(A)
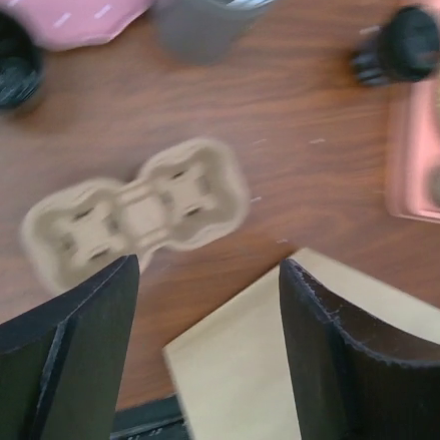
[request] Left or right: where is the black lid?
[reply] Right
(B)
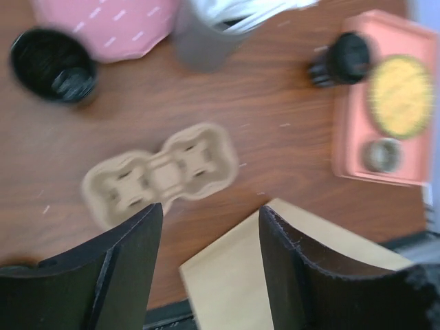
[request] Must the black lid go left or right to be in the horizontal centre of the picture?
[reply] Left
